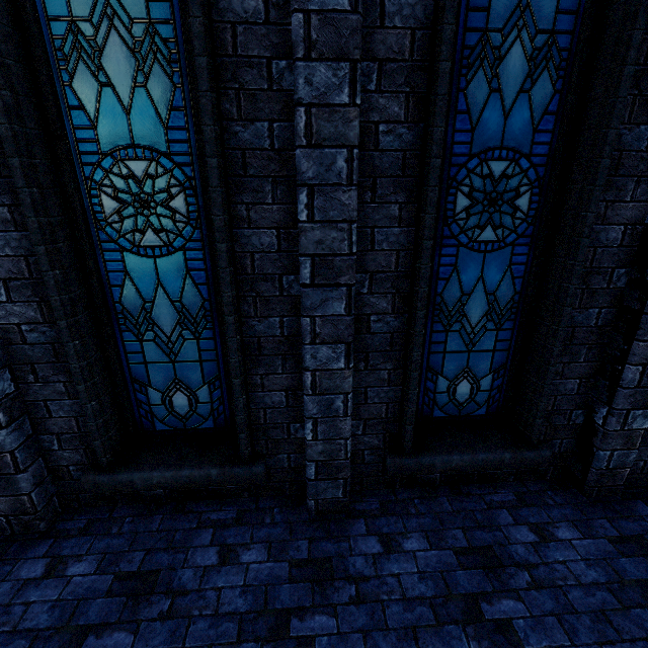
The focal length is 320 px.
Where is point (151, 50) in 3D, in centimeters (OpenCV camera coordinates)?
(-127, -201, 238)

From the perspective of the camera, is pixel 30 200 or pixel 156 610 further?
pixel 156 610

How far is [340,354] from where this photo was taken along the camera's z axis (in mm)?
2744

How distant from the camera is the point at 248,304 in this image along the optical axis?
2822 mm

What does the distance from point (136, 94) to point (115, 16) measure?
0.47 m

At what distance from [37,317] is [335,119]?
2874 mm

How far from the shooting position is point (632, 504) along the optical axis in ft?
11.3

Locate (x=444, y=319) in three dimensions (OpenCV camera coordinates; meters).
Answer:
(1.22, -0.05, 3.25)

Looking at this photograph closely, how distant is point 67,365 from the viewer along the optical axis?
2.90 meters

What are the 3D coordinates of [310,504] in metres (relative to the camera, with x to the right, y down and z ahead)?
(-0.14, 1.83, 3.28)

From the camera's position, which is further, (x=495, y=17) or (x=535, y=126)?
(x=535, y=126)

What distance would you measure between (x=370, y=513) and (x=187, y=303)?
110 inches

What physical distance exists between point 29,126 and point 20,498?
320 centimetres

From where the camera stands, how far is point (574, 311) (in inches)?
120

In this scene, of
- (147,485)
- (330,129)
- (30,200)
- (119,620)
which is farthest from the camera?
(147,485)

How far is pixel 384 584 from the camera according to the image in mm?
2721

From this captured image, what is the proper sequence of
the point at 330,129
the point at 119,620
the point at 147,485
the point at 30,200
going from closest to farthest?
the point at 330,129 < the point at 30,200 < the point at 119,620 < the point at 147,485

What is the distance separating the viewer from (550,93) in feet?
8.68

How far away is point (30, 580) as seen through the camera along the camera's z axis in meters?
2.77

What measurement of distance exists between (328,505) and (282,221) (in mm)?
2796

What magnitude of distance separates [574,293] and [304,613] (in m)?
3.48

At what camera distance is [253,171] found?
248cm

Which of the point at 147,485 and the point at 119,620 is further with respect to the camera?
the point at 147,485
